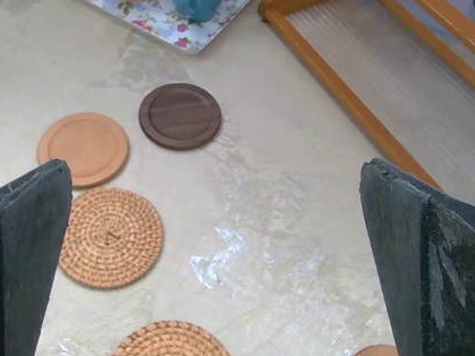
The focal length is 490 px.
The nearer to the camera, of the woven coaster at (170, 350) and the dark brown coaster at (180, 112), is the woven coaster.
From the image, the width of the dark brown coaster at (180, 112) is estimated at 8.9 cm.
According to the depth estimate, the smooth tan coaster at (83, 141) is 50.8 cm from the camera.
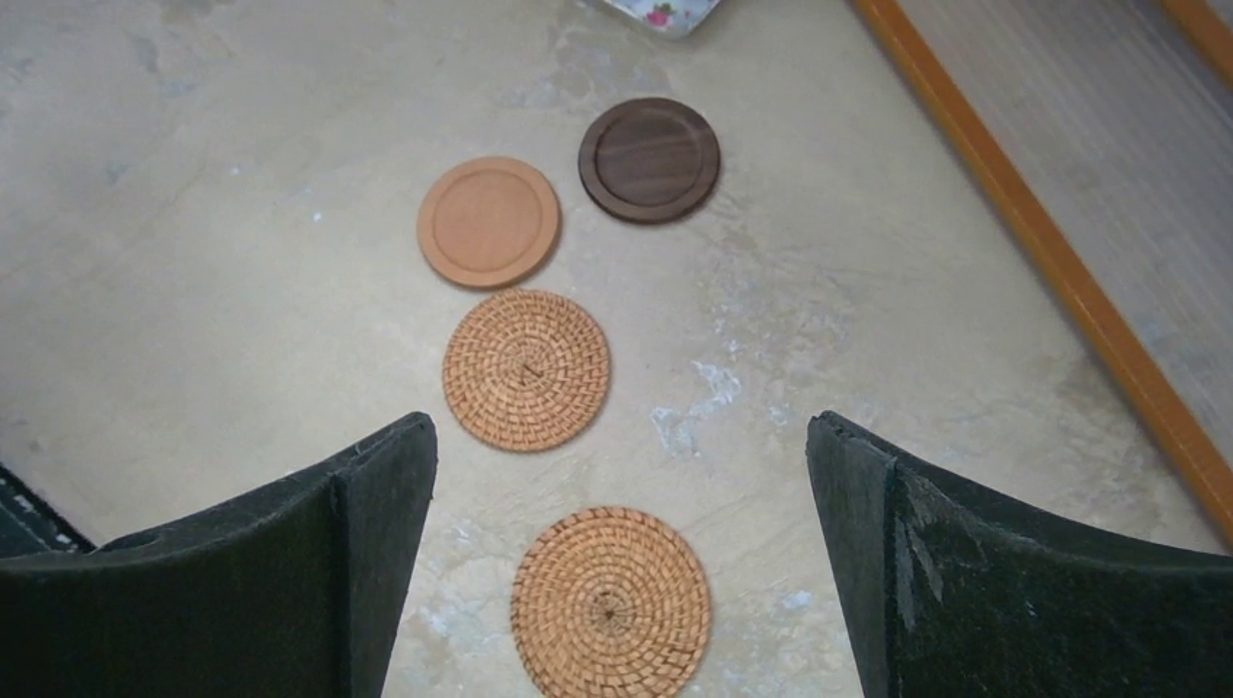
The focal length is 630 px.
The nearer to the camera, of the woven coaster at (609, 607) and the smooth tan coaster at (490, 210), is the woven coaster.
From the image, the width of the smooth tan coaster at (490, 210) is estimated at 9.0 cm.
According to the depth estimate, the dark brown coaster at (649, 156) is 40.2 cm from the camera.
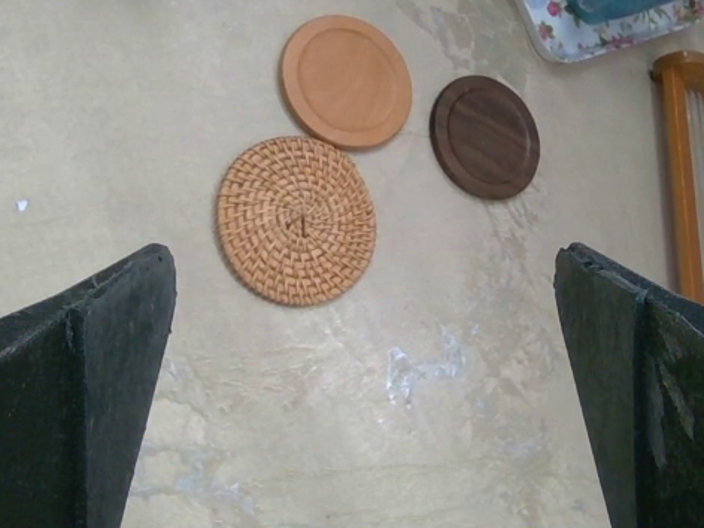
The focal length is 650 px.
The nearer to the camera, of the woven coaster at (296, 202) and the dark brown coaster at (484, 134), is the woven coaster.
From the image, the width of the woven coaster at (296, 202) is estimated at 9.5 cm.
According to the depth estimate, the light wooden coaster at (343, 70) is 41.2 cm from the camera.
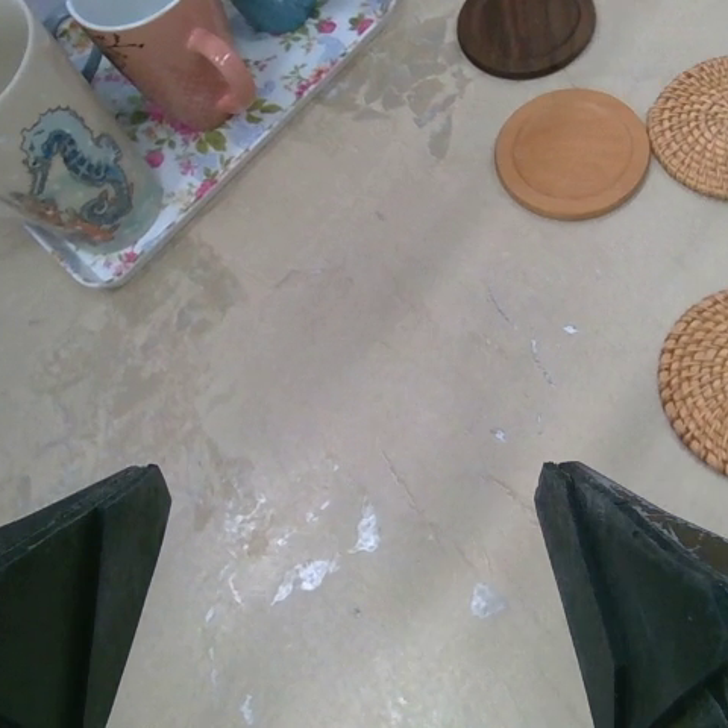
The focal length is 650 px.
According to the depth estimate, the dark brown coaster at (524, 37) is 42.3 cm from the camera.
